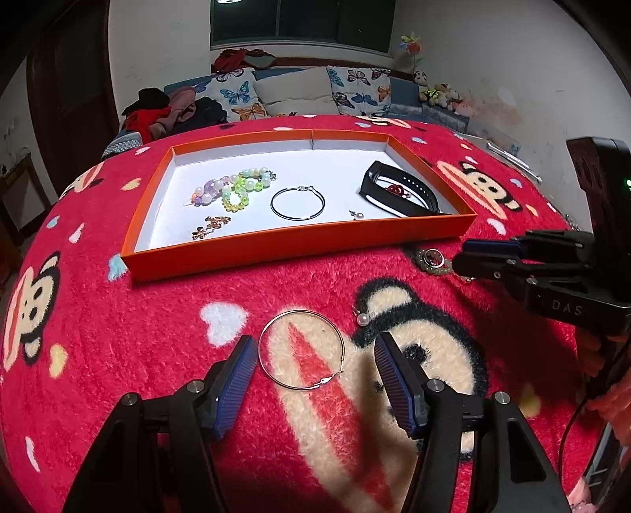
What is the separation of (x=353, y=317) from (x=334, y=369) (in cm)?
3.6

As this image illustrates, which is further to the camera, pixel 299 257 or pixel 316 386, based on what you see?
pixel 299 257

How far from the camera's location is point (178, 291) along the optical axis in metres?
0.148

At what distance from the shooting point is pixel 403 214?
0.695 ft

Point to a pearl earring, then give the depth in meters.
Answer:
(363, 319), 0.142 meters

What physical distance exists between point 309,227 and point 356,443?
5.05 inches

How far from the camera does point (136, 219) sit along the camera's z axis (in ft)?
0.492

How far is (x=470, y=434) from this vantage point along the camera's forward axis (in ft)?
0.327

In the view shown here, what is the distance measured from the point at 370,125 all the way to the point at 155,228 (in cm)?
42.3

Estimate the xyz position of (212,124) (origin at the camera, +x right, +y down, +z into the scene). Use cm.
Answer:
(-55.7, -80.9, 103.4)

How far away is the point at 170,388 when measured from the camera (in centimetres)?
10.8

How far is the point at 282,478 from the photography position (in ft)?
0.284

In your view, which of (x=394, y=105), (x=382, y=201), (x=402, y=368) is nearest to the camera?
(x=402, y=368)

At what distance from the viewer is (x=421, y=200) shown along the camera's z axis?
24.1cm

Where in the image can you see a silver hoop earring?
(301, 349)

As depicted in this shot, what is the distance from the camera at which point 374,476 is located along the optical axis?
8.9 cm

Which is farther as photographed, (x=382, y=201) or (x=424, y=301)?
(x=382, y=201)

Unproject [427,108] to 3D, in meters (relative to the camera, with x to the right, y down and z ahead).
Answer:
(1.050, -1.559, 1.707)

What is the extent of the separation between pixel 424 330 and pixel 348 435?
82mm

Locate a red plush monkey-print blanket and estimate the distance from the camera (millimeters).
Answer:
(165, 316), 136 millimeters

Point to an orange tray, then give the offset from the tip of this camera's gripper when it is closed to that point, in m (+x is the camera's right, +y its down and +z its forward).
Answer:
(299,245), offset (-0.011, -0.054, 0.032)
